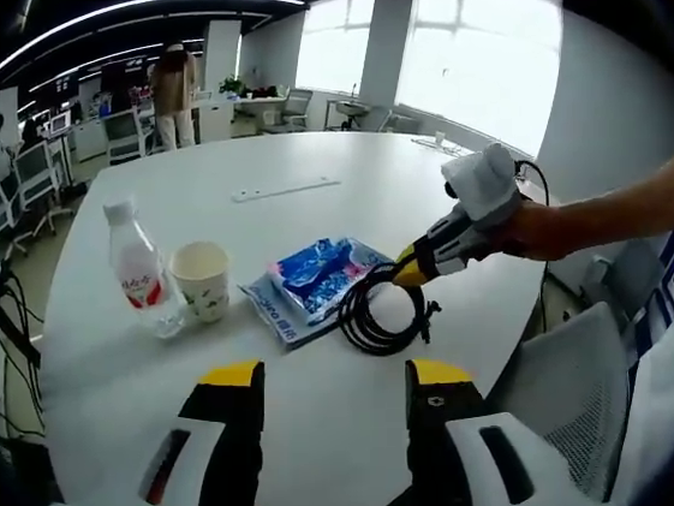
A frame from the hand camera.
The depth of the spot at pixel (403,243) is 482 millimeters.
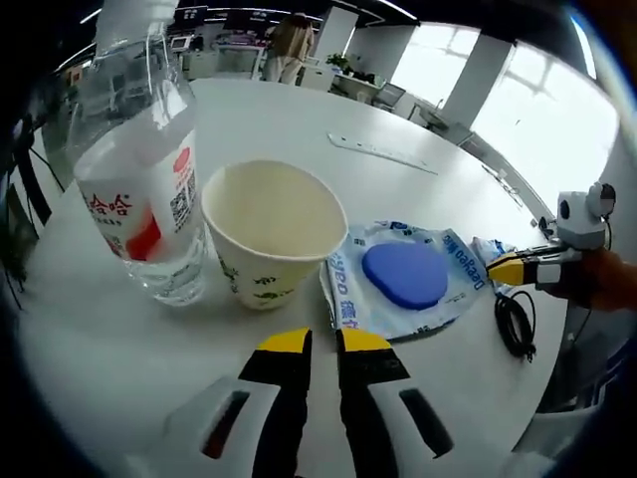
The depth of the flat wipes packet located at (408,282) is 182 millimeters.
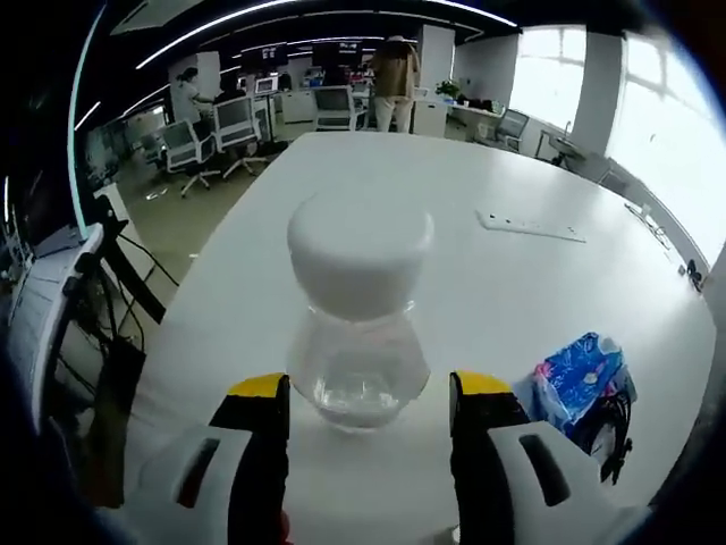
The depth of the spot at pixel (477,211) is 395 millimeters.
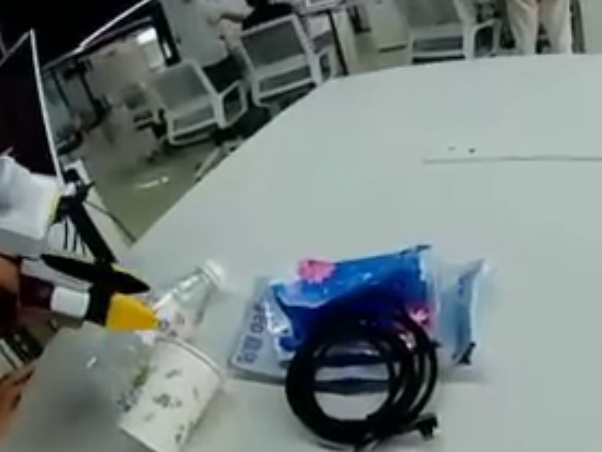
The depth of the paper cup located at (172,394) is 313 millimeters.
